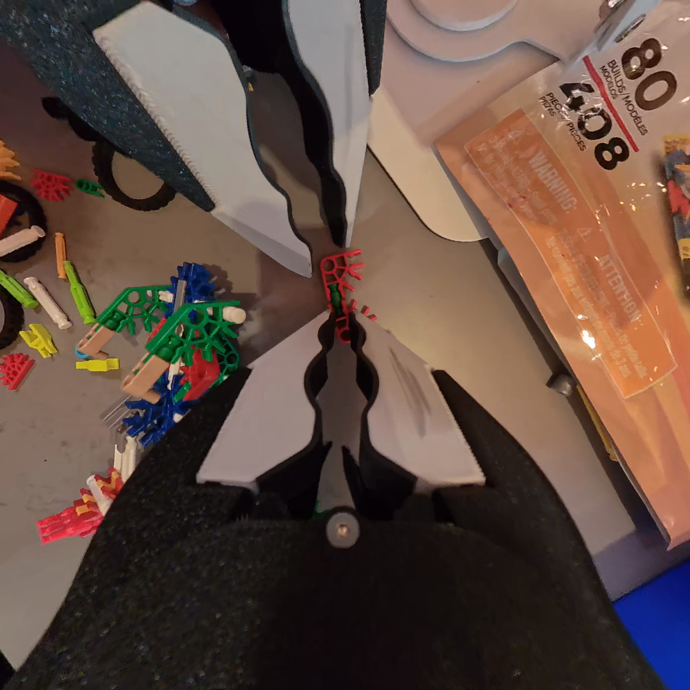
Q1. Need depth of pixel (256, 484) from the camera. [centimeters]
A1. 6.3

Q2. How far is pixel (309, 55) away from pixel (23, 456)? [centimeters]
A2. 26.1

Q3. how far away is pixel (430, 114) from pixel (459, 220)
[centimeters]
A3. 5.7

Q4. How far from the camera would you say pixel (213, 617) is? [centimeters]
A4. 4.1

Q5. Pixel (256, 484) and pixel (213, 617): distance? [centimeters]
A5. 2.3

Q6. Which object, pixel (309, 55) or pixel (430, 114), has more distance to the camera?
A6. pixel (430, 114)

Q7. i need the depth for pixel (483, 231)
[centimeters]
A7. 15.5

